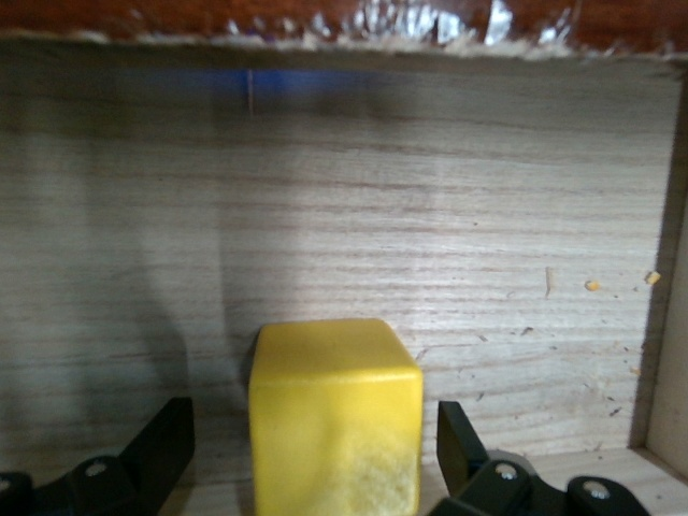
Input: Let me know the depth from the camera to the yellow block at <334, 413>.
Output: 117 mm
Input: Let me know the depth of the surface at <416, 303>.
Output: 167 mm
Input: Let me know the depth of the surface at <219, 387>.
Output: 161 mm
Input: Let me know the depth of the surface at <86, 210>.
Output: 144 mm
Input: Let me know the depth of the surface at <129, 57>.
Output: 69 mm
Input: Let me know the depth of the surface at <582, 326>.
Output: 179 mm
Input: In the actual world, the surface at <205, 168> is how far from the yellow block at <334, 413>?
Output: 94 mm
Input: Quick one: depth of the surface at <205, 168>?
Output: 147 mm
